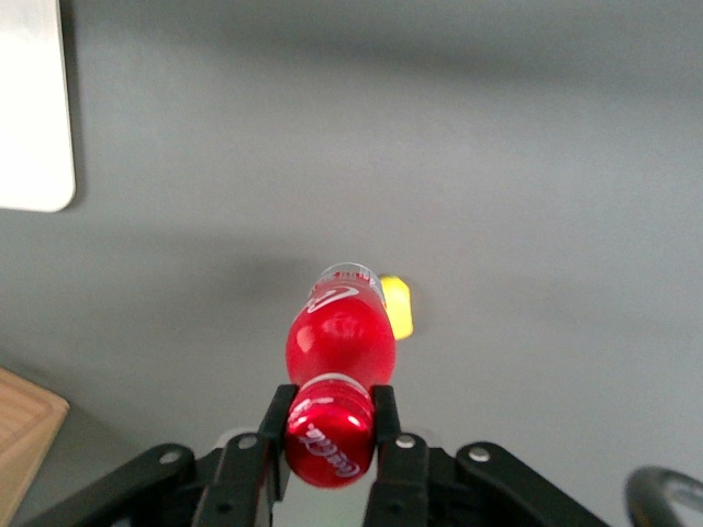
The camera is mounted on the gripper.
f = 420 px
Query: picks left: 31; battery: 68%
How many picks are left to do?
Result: There are 31 picks left to do.
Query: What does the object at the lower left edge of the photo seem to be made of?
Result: It seems to be made of wood.
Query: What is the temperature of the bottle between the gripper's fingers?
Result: Can't tell from a photo.
Query: What is the true 3D distance from point (74, 59) to point (243, 302)? No need to be exact.
Result: 13 inches.
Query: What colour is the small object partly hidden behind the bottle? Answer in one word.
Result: Yellow
